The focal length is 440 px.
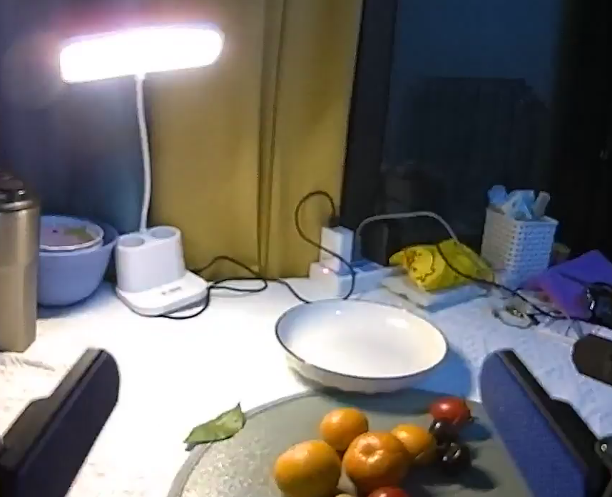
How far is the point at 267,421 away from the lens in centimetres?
33.8

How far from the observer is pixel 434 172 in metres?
0.783

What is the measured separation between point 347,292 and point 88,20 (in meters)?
0.507

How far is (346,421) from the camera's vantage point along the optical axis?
30.5cm

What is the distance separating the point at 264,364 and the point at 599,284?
1.700 feet

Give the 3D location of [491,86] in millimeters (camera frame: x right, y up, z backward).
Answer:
(384, 329, -797)

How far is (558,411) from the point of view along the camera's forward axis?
0.246 feet

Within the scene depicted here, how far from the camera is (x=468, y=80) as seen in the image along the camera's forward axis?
76.2 cm

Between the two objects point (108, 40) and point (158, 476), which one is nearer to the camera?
point (158, 476)

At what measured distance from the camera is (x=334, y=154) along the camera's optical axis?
584mm

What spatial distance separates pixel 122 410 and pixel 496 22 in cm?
92.2

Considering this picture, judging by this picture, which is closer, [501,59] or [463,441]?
[463,441]

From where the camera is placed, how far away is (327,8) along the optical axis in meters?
0.499

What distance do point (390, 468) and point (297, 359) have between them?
0.148m

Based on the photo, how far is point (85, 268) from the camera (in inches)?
17.63

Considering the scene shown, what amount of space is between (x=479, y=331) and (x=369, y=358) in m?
0.176

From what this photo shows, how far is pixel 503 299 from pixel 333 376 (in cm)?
37.3

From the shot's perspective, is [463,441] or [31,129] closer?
[463,441]

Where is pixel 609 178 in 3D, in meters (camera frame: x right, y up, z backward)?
(0.839, 0.183, -0.983)

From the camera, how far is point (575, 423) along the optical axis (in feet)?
0.232

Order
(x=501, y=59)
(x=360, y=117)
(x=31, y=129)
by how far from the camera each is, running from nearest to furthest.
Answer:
(x=31, y=129) → (x=360, y=117) → (x=501, y=59)

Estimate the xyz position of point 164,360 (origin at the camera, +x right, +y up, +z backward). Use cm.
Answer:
(-13.9, -11.1, -40.6)

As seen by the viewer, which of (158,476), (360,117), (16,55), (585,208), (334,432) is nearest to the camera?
(158,476)
